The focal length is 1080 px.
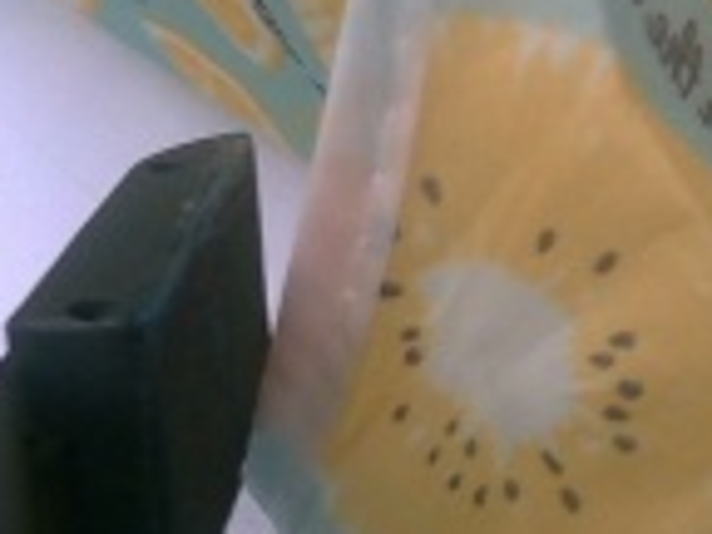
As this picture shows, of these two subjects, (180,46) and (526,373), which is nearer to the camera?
(526,373)

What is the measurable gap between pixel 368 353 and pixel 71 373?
26 mm

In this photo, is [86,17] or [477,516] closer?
[477,516]

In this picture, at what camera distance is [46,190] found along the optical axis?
0.587 feet

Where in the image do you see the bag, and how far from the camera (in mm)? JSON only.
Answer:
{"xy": [511, 437], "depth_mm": 84}

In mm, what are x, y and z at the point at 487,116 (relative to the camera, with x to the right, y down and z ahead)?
(11, -12, 89)

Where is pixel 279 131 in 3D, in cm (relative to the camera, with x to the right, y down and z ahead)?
(-1.1, -2.0, 16.1)

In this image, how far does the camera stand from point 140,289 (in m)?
0.081

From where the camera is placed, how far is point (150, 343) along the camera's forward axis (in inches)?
2.99

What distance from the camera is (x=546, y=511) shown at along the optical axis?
81mm

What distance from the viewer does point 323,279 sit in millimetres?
97

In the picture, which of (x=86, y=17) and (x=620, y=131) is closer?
(x=620, y=131)

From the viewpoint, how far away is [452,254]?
3.50 inches

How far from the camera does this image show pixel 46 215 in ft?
0.580

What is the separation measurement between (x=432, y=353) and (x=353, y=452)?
0.011 meters

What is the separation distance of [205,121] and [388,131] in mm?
85

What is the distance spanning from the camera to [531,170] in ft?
0.283

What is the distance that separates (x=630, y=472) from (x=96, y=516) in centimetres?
4.0
